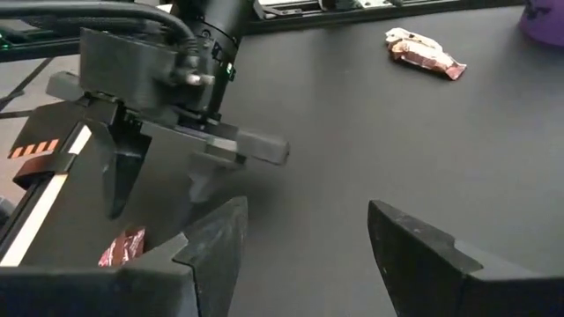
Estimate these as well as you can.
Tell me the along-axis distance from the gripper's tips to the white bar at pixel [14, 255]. 97 mm
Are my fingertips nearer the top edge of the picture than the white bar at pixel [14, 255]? yes
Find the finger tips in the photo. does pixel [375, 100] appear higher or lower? higher
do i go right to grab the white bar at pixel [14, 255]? no
